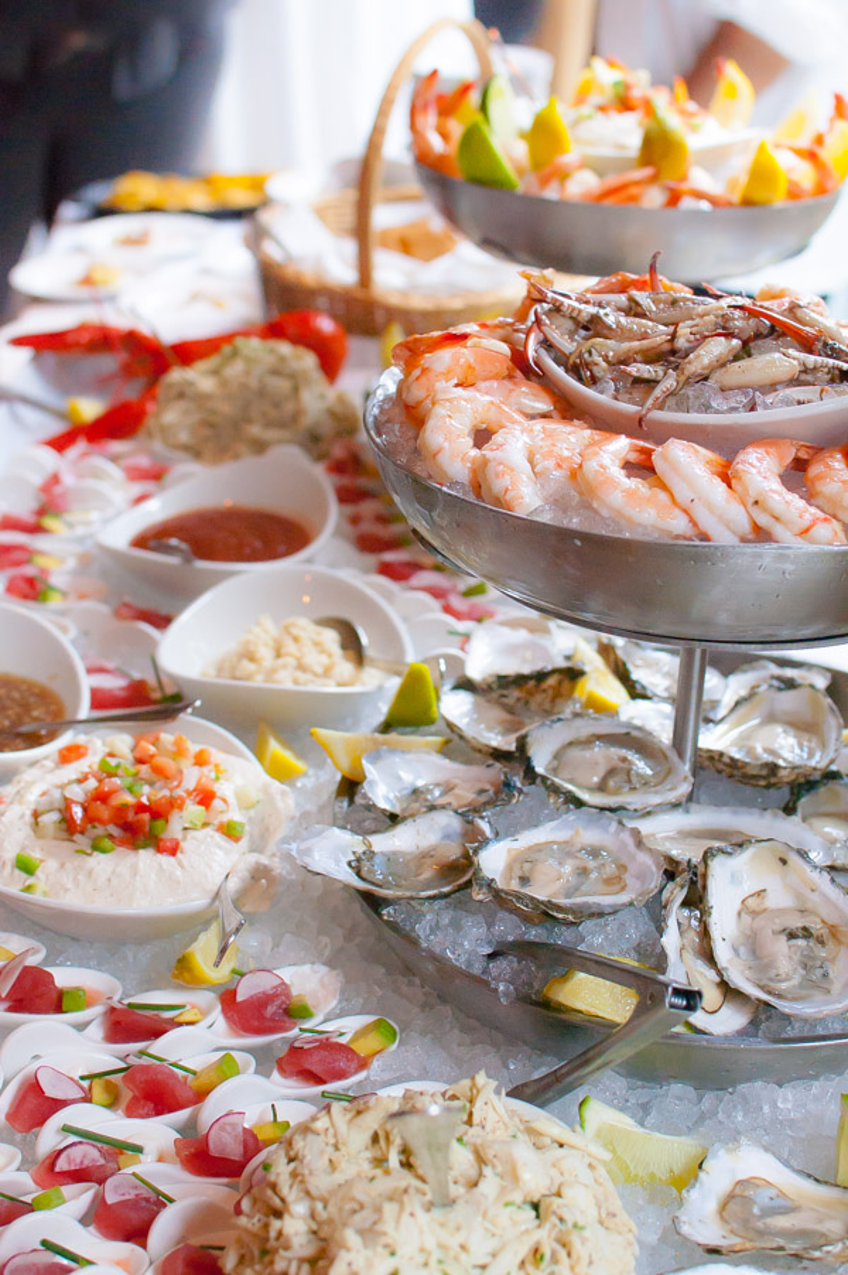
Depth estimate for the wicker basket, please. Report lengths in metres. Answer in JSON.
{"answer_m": 1.282}
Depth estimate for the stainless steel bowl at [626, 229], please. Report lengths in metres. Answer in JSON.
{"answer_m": 1.003}
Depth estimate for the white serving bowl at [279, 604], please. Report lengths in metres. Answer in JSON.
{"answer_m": 1.028}
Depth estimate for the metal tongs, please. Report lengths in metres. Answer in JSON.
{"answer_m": 0.673}
